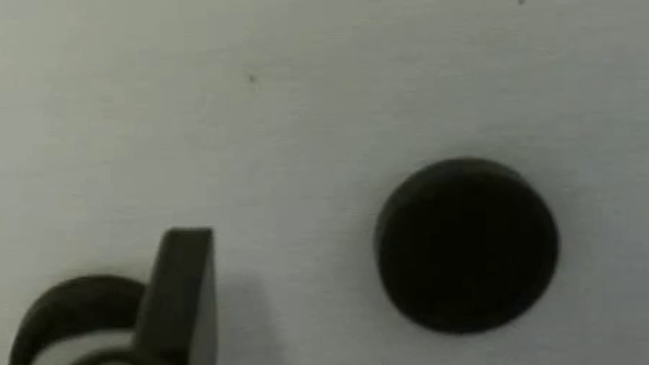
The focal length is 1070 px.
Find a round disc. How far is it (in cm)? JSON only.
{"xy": [466, 249], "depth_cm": 18.0}
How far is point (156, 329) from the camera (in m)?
0.129
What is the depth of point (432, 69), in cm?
17.5
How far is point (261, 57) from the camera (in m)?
0.173
